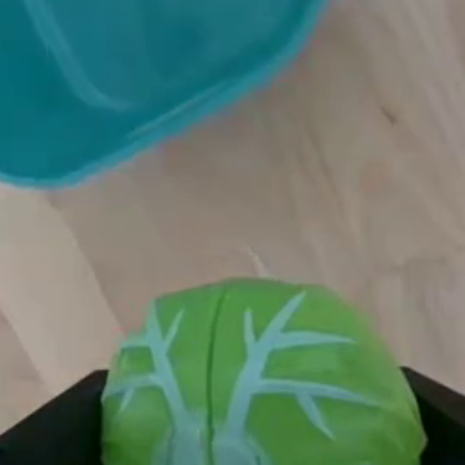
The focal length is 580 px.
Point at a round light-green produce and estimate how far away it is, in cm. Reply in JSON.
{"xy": [266, 433], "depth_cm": 7.3}
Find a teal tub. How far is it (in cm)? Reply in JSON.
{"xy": [74, 60], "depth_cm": 18.7}
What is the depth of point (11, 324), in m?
0.240
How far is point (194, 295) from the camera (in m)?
0.086
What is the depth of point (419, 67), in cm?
16.6
